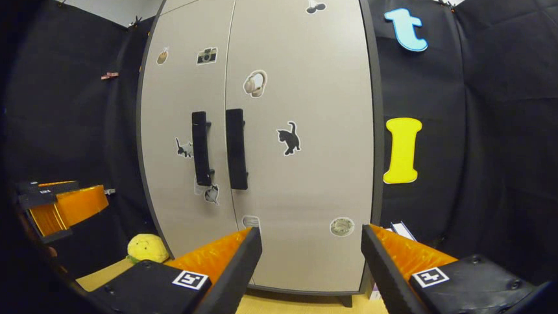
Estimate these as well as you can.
Please compare the spot at 213,0 and the spot at 364,24 and say which is nearer to the camera. spot at 364,24
How far away from the viewer does the spot at 258,208 sit? Give it in meters. Digits only. 0.378
what is distance of the spot at 168,14 to the camera
Give it in meters. Digits only. 0.363
For the log: distance between the spot at 213,0 and the spot at 364,24? Give it in meters. Digits only. 0.345
Depth check: is the spot at 201,26 in front of the spot at 473,106 from the camera's point of view? Yes or no? yes
How far does the spot at 390,9 sit from the spot at 258,208? Give it in meters. Digits only. 1.072
